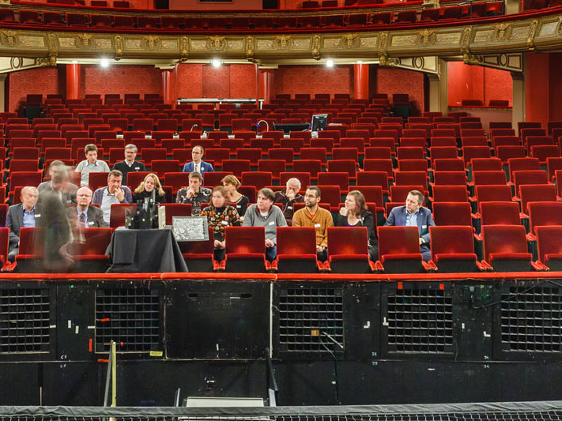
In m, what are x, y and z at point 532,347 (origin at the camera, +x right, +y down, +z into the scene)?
(1.58, 0.83, 4.63)

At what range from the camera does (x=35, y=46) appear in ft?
49.2

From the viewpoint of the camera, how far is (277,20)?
58.9ft

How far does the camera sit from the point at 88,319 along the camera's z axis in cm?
439

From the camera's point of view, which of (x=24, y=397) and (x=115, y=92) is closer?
(x=24, y=397)

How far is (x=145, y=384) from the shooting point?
4.50 m

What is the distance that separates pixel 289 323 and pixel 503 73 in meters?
14.2

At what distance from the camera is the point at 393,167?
9.33 m

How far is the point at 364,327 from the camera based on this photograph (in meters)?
4.56

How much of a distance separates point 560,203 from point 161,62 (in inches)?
490

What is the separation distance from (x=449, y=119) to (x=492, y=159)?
172 inches

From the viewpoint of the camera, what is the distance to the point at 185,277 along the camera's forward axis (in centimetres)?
438

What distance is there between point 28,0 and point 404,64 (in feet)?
36.4

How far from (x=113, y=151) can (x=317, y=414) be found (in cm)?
829

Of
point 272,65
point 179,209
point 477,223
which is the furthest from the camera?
point 272,65

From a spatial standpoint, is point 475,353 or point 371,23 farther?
point 371,23

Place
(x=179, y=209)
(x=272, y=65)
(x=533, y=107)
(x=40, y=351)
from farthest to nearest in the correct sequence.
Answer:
(x=272, y=65), (x=533, y=107), (x=179, y=209), (x=40, y=351)

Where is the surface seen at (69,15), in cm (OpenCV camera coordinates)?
(-581, -533, 1698)

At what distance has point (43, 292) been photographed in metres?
4.32

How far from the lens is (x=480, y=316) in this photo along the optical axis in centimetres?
457

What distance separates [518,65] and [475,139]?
189 inches

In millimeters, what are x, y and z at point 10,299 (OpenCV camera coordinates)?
(-1760, 557, 4292)

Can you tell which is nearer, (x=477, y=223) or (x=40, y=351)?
(x=40, y=351)
